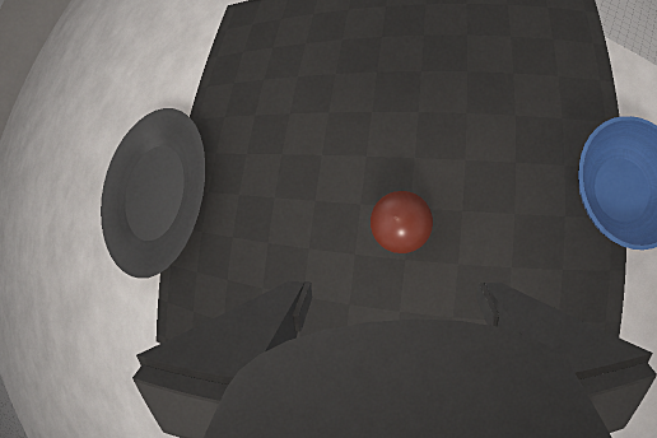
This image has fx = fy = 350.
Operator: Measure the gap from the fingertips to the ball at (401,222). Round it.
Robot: 10 centimetres
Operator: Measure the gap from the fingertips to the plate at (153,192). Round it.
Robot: 32 centimetres
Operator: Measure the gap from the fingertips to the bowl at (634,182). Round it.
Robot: 22 centimetres
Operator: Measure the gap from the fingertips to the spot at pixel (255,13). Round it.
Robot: 36 centimetres
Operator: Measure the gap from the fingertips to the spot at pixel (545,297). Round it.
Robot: 16 centimetres
